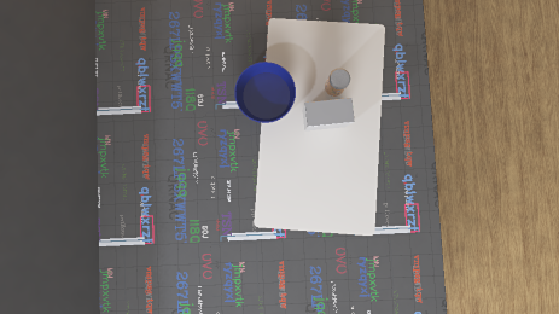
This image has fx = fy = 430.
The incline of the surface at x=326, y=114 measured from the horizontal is 0°.
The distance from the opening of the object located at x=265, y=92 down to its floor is 66 millimetres.
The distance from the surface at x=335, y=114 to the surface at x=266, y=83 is 263 millimetres.
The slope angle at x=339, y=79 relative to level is 1°.
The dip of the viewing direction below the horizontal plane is 89°.
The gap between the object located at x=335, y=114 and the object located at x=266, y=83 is 27 millimetres.
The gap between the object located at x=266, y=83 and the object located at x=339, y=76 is 81 millimetres.
